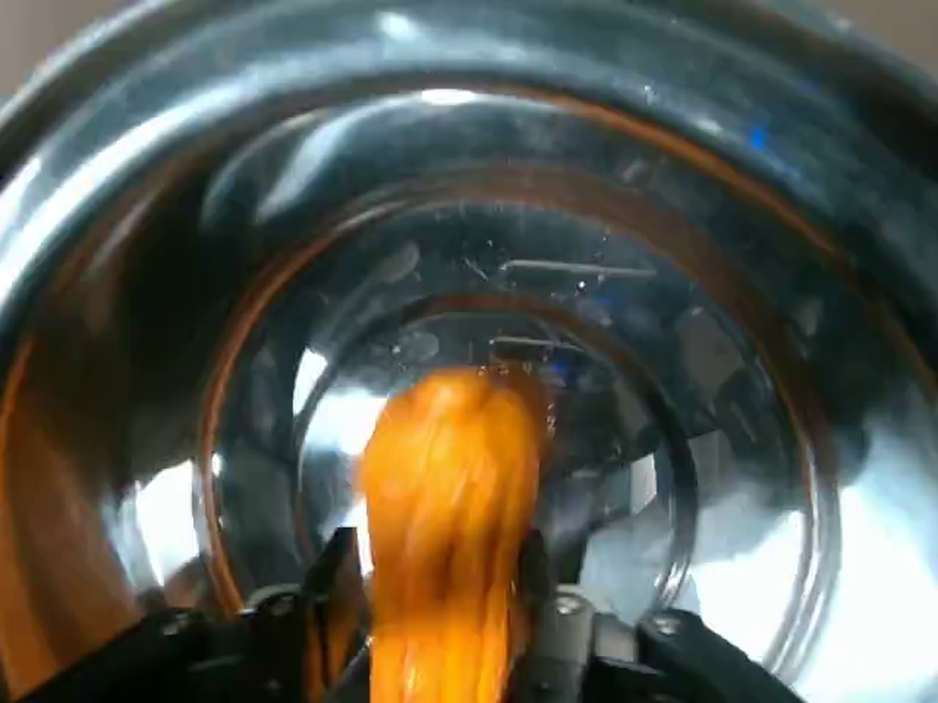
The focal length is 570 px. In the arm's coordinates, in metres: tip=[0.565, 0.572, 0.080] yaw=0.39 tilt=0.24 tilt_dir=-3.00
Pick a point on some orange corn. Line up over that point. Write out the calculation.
Orange corn: pixel (440, 484)
Going straight down, the gripper lands at: (439, 552)
Gap right in the image ≈ 0.007 m
Gap up in the image ≈ 0.026 m
Image right, in the arm's axes = (cos(yaw), sin(yaw)) = (cos(0.39), sin(0.39)) = (0.925, 0.380)
Image up, in the arm's axes = (-sin(yaw), cos(yaw)) = (-0.380, 0.925)
Move = gap right × image right + gap up × image up = 0.007 × (0.925, 0.380) + 0.026 × (-0.380, 0.925) = (-0.003, 0.027) m
Target = tip + move = (0.565, 0.572) + (-0.003, 0.027) = (0.562, 0.599) m
Length of the move = √((-0.003)² + 0.027²) = 0.027 m
Lined up already (within 0.02 m)? 0.027 ≥ 0.02, so no
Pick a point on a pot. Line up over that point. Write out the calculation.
Pot: pixel (704, 221)
Going straight down, the gripper lands at: (439, 552)
Gap right in the image ≈ 0.073 m
Gap up in the image ≈ 0.093 m
Image right, in the arm's axes = (cos(yaw), sin(yaw)) = (cos(0.39), sin(0.39)) = (0.925, 0.380)
Image up, in the arm's axes = (-sin(yaw), cos(yaw)) = (-0.380, 0.925)
Move = gap right × image right + gap up × image up = 0.073 × (0.925, 0.380) + 0.093 × (-0.380, 0.925) = (0.032, 0.114) m
Target = tip + move = (0.565, 0.572) + (0.032, 0.114) = (0.597, 0.686) m
Length of the move = √(0.032² + 0.114²) = 0.118 m
Lined up already (within 0.02 m)? 0.118 ≥ 0.02, so no
